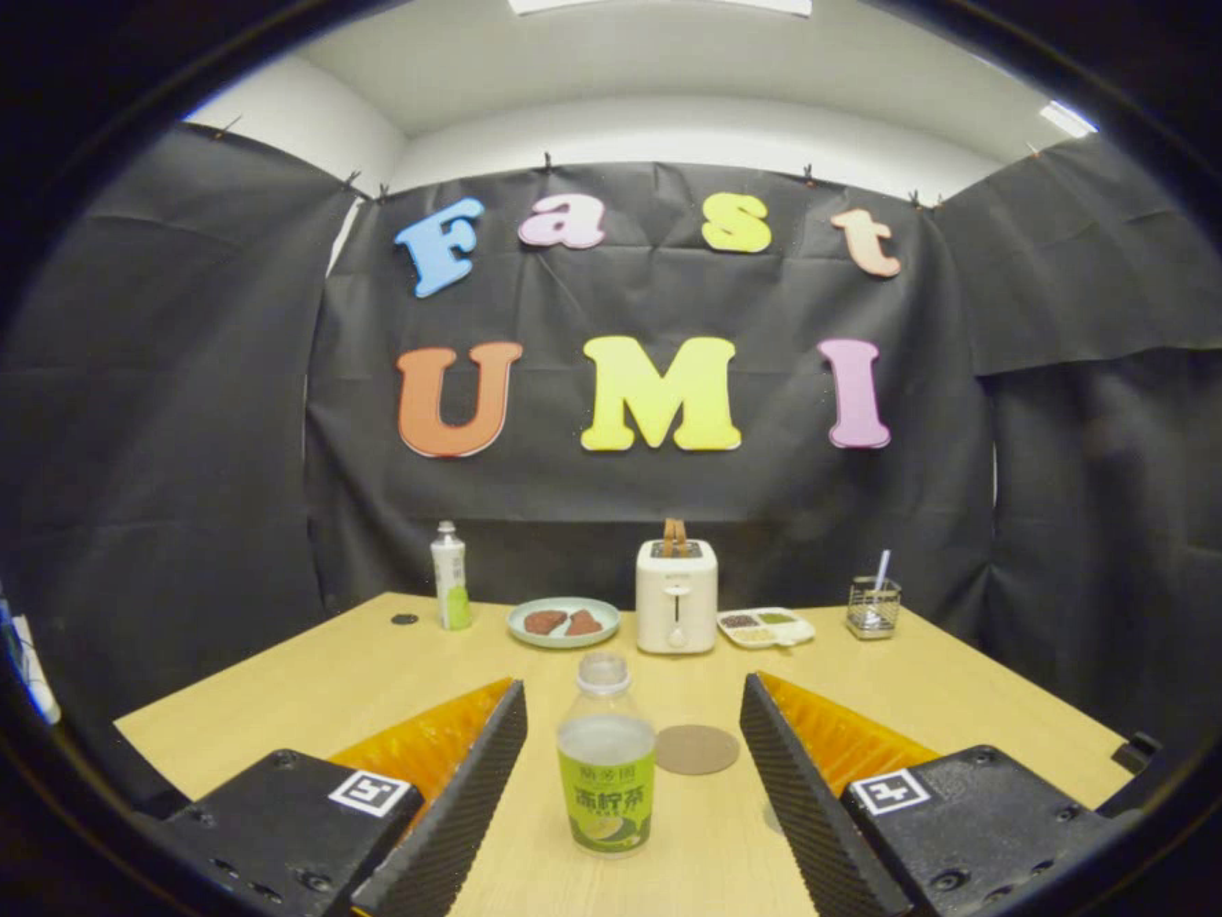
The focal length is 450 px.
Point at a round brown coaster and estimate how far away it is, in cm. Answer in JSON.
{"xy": [698, 748], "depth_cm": 38.4}
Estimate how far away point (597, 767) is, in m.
0.203
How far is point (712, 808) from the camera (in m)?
0.284
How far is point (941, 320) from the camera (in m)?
0.866
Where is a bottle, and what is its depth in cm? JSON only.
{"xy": [606, 738], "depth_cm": 20.9}
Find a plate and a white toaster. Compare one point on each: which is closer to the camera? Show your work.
Plate: pixel (569, 603), depth ~ 84.4 cm
White toaster: pixel (673, 580), depth ~ 64.1 cm
Compare the depths: 64.1 < 84.4
Closer: white toaster
